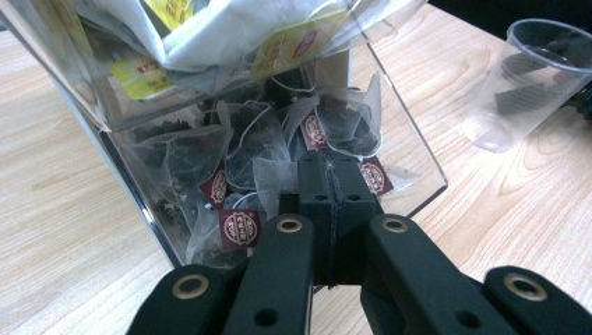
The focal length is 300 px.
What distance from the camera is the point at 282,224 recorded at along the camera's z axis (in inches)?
2.99

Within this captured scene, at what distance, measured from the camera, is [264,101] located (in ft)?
0.54

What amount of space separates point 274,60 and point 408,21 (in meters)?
0.40

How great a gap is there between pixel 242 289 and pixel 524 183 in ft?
0.95

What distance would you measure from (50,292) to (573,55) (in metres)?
0.40

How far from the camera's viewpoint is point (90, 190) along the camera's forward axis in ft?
0.74

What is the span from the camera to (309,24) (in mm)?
88

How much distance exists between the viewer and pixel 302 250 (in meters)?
0.07

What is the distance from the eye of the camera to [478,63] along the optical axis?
36.8cm

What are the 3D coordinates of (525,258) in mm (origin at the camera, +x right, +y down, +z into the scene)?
(164, 65, 215)

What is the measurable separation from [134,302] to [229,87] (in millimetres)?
153

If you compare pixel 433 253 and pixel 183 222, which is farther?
pixel 183 222

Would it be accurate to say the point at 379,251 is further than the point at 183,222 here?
No

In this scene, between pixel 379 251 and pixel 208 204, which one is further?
pixel 208 204

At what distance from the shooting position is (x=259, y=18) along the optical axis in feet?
0.24

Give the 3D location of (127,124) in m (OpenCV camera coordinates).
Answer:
(-0.051, -0.013, 0.091)

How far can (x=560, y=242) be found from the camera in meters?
0.23
